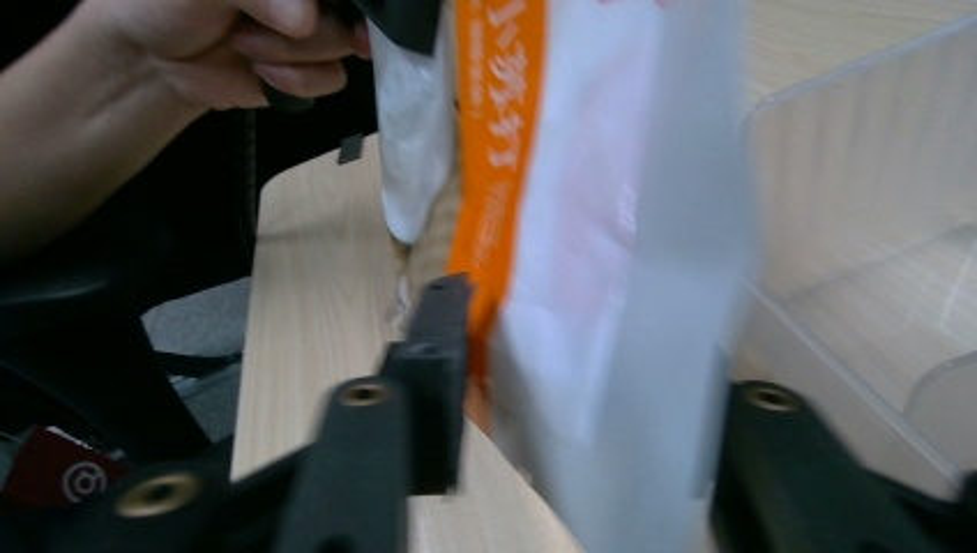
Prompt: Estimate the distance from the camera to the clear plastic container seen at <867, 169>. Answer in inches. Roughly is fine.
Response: 7 inches.

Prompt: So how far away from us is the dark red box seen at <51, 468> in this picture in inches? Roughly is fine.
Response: 36 inches.

